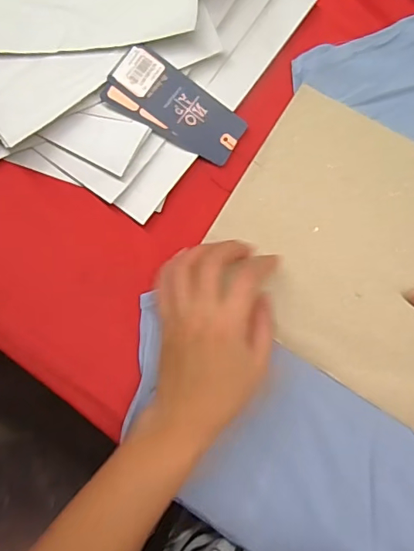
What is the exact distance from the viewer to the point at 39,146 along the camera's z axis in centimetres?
41.7

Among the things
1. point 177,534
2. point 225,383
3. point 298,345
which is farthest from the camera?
point 177,534

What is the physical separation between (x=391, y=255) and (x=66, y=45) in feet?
1.094

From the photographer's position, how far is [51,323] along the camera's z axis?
415 mm

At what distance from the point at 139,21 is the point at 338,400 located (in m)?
0.354

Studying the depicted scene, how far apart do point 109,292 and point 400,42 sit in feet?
1.053

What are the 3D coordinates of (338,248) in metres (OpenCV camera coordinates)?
(0.106, -0.022, 0.384)

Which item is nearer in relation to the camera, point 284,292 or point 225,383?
point 225,383

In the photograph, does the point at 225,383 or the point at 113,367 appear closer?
the point at 225,383

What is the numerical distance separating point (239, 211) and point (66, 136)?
0.542ft

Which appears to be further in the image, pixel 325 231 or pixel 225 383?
pixel 325 231

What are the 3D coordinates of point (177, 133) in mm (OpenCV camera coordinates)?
(-25, -122, 400)

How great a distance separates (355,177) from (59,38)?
0.942 ft

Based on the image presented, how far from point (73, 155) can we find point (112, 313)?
0.458ft

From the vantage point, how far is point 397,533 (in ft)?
1.204

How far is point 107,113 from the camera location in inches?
15.77

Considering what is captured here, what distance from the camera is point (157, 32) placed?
39.4 centimetres

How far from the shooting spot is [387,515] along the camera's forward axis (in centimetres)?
37.0

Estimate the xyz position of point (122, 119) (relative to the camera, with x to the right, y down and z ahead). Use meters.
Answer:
(-0.072, -0.134, 0.399)

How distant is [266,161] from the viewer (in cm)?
40.0

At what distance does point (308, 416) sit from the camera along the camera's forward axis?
0.376 metres

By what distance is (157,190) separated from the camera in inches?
15.81

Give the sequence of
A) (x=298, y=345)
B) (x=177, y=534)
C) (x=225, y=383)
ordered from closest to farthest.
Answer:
(x=225, y=383), (x=298, y=345), (x=177, y=534)
